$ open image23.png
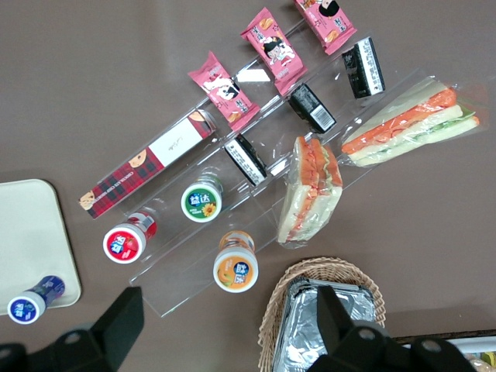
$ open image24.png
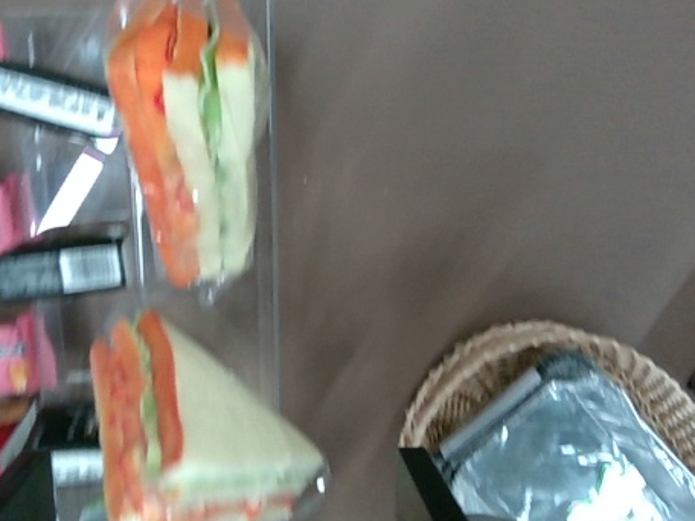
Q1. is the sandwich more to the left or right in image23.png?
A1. Right.

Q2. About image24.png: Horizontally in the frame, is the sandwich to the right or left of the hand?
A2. Left.

